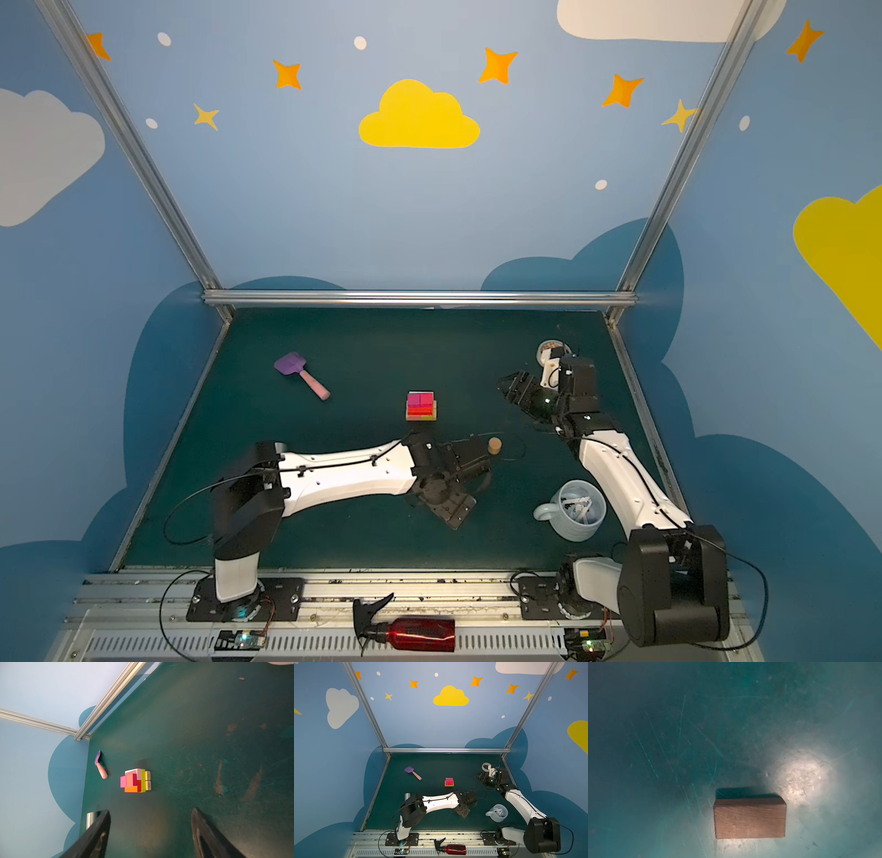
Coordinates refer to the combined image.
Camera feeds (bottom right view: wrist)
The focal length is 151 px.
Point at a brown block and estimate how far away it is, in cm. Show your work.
Location: (750, 818)
Edge pixels: (714, 819), (786, 817)
Apparent span = sqrt((786 - 714)^2 + (819 - 817)^2) = 72 px
Physical span: about 5.9 cm
Distance = focal length * physical span / apparent span = 151 * 5.9 / 72 = 12.4 cm
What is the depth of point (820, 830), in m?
0.142
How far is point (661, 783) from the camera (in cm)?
13.4
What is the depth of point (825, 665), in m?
0.108
